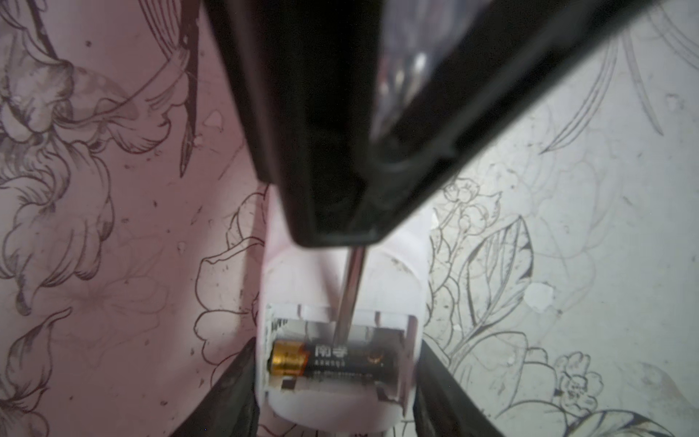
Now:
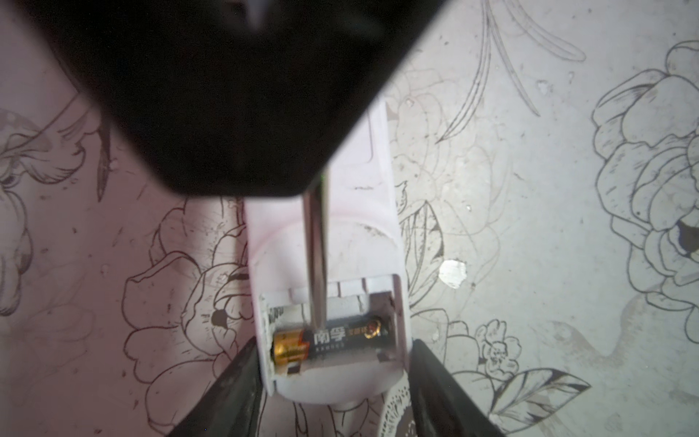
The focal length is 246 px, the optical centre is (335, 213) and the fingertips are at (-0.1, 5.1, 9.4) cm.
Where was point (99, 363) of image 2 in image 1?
[169, 338]
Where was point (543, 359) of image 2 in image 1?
[625, 401]
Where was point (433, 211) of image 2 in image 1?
[527, 227]
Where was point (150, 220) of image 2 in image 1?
[230, 203]
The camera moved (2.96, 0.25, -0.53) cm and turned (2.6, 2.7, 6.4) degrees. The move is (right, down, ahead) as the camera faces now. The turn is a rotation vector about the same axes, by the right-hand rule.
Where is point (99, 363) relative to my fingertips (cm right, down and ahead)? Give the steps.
Match in image 1: (169, 338)
Lens distortion: small
Without the rotation = (169, 338) rotated by (-2.6, -2.7, -6.4) degrees = (164, 377)
Disparity in x = 164 - 99 = 65 px
Pixels from centre = 164 - 335 = -171 px
Depth = (focal length × move right - pixels from centre × move ahead) / disparity = (246 × 2.96 - (-171) × (-0.53)) / 65 = (728.16 - 90.63) / 65 = 637.53 / 65 = 9.8 cm
Right of the camera ≈ -9.4 cm
Down from the camera ≈ 5.6 cm
From the fingertips = (right, down, depth) - fingertips = (-9.4, 5.6, 9.8) - (-0.1, 5.1, 9.4) = (-9.3, 0.5, 0.4) cm
If I closed now, would that point be between the fingertips? no
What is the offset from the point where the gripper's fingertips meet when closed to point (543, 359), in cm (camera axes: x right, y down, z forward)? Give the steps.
Match in image 1: (625, 401)
Lens distortion: small
Without the rotation = (625, 401) rotated by (-2.6, -2.7, -6.4) degrees = (626, 376)
Disparity in x = 626 - 543 = 83 px
Pixels from centre = 626 - 335 = 291 px
Depth = (focal length × move right - pixels from centre × move ahead) / disparity = (246 × 2.96 - 291 × (-0.53)) / 83 = (728.16 - (-154.23)) / 83 = 882.39 / 83 = 10.6 cm
Right of the camera ≈ 9.0 cm
Down from the camera ≈ 5.9 cm
From the fingertips = (right, down, depth) - fingertips = (9.0, 5.9, 10.6) - (-0.1, 5.1, 9.4) = (9.1, 0.8, 1.2) cm
If I closed now, would that point be between the fingertips? no
